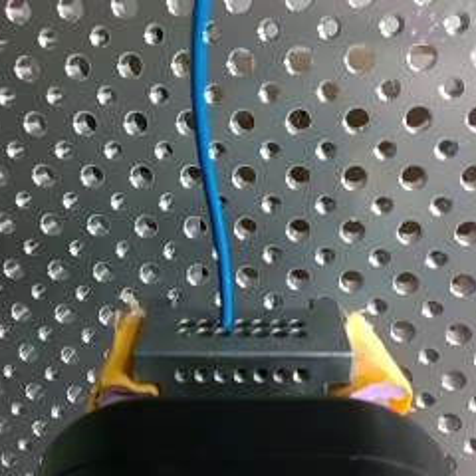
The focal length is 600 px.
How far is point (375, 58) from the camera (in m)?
0.199
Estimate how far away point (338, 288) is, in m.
0.230
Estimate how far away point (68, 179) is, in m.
0.234
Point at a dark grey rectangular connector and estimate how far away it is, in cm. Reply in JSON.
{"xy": [284, 354], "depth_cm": 10.8}
